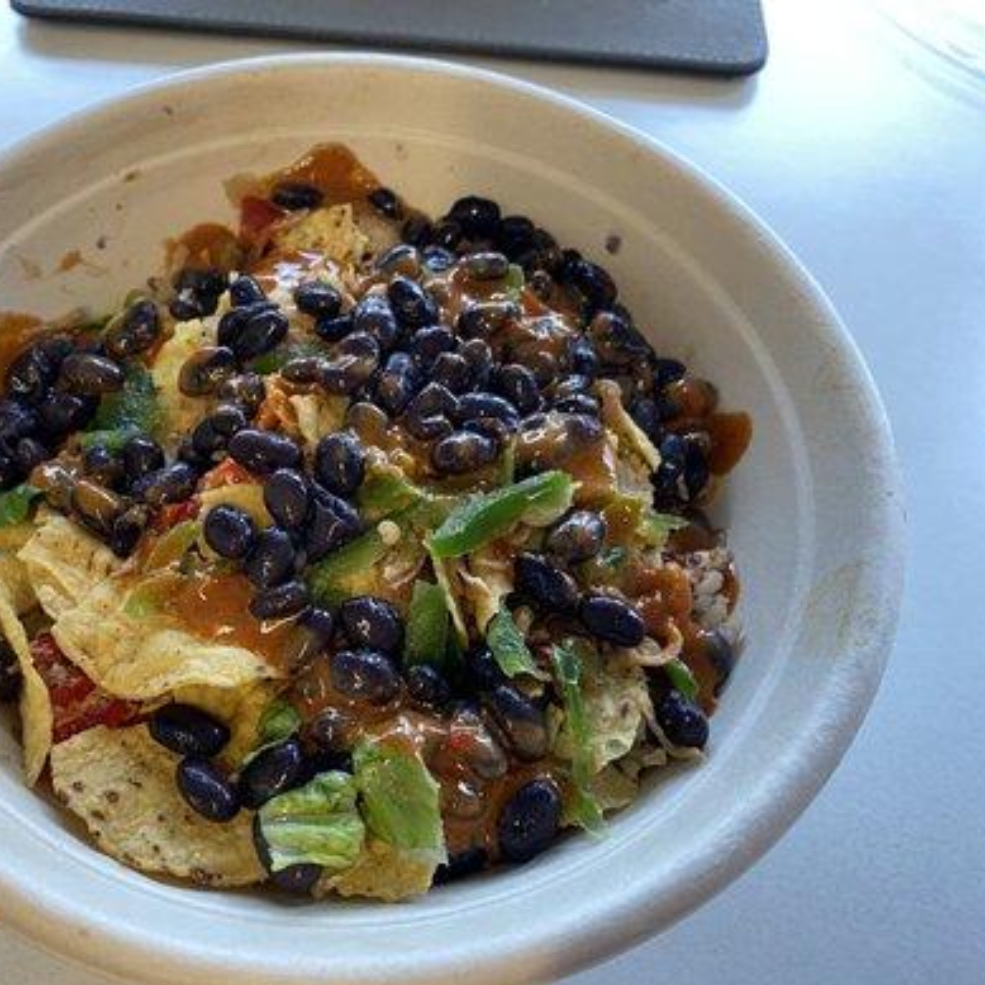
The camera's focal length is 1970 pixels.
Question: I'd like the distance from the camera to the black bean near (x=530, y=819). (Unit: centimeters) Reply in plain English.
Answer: The distance between the lens and the black bean near (x=530, y=819) is 30.6 cm.

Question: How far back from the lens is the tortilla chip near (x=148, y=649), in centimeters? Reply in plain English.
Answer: In this image, the depth of the tortilla chip near (x=148, y=649) is roughly 32.2 cm.

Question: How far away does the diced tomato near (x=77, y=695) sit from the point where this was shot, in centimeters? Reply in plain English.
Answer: The camera depth at the diced tomato near (x=77, y=695) is 32.7 cm.

